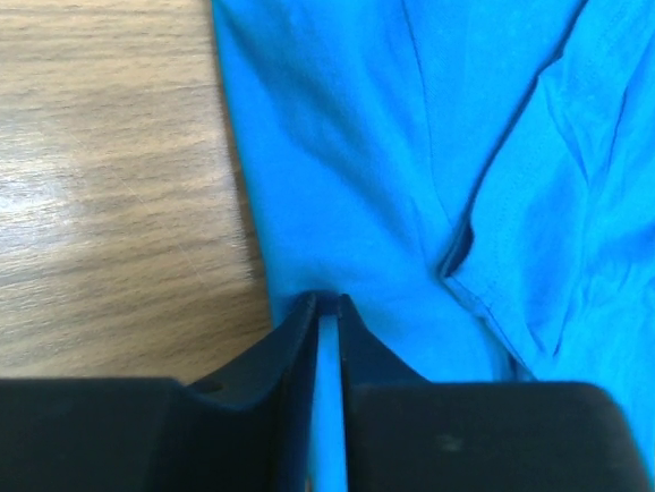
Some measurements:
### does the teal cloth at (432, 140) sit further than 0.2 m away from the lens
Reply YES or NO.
NO

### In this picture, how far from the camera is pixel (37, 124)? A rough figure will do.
Pixel (37, 124) sits about 11 cm away.

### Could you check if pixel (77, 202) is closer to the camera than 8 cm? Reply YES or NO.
NO

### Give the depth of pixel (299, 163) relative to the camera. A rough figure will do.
Depth: 14 cm.

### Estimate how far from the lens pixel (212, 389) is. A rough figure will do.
Somewhere near 7 cm.

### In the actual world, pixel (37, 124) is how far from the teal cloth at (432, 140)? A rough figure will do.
About 12 cm apart.

